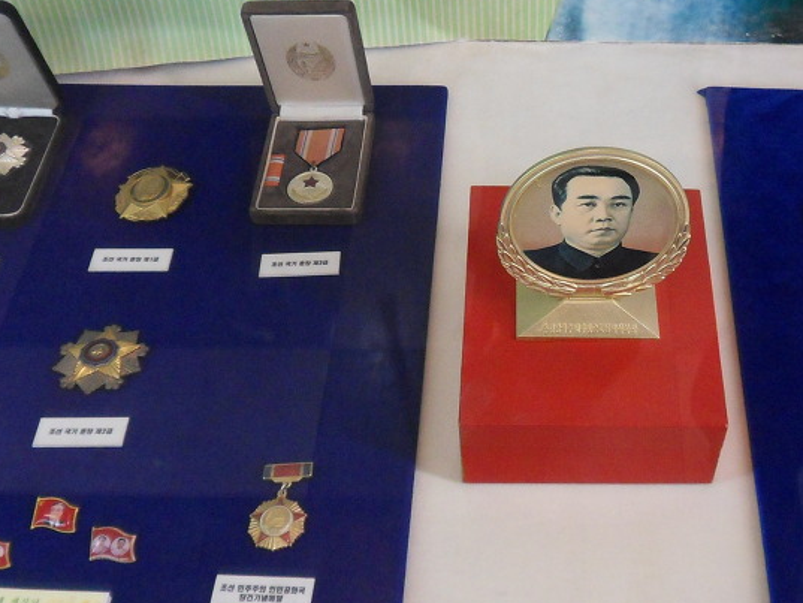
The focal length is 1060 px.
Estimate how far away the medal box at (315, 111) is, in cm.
79.8
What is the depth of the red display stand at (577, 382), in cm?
71.1
